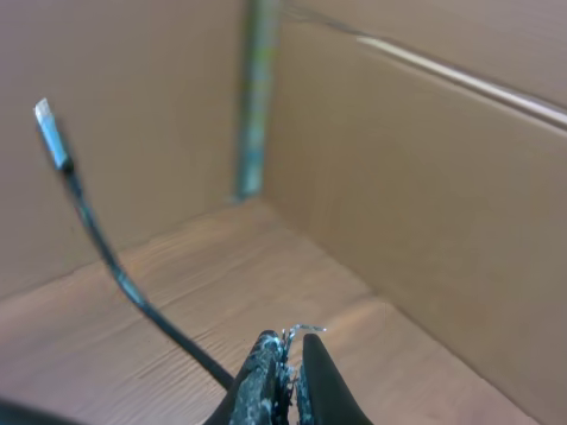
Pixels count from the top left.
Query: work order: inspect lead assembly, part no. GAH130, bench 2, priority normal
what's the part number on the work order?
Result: GAH130
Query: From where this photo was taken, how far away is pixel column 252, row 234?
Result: 33.6in
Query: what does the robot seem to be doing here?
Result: handling a cable
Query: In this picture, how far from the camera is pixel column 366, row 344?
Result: 26.1in
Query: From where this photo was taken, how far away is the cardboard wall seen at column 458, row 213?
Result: 22.3in
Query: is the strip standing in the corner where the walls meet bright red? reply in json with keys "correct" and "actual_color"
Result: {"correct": false, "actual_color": "blue-green"}
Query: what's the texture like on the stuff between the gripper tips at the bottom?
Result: shiny and crinkled
